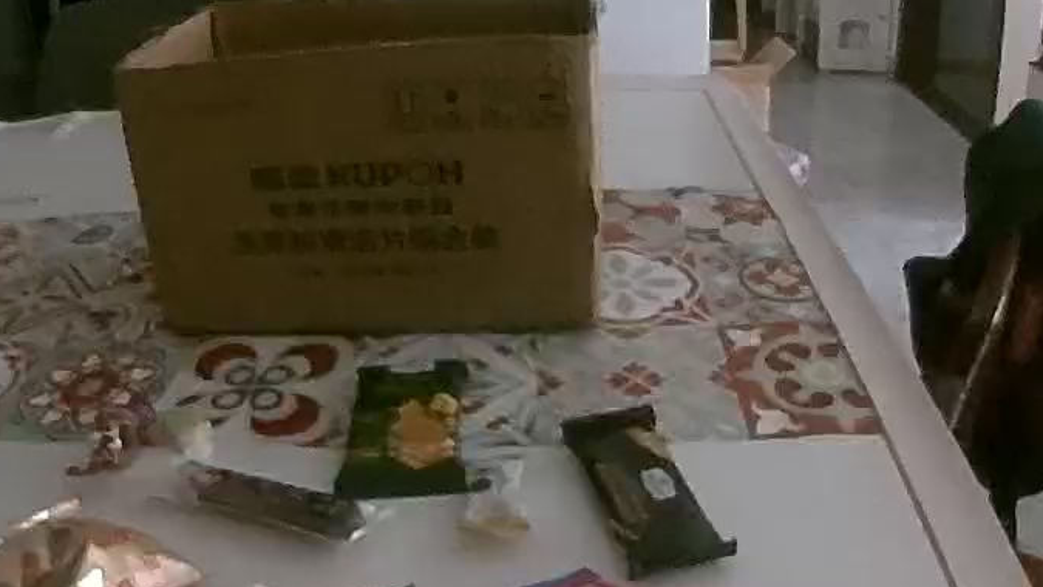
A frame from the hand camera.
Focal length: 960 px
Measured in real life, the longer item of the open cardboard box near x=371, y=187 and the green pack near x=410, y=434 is the open cardboard box.
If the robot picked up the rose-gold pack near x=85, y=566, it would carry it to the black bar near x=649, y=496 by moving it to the right in the frame.
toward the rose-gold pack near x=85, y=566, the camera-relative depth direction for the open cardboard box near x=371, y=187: closer
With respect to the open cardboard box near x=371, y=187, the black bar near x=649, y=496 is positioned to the right in the frame.
